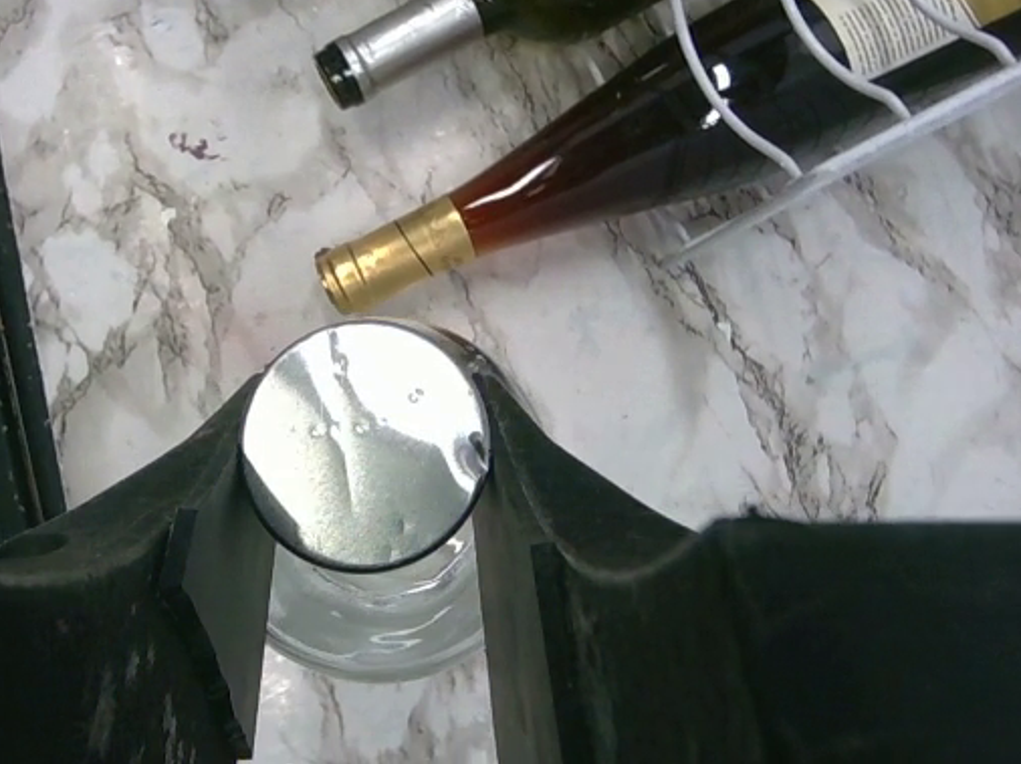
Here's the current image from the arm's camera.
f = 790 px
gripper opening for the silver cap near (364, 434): 3.3cm
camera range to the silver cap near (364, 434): 10.8cm
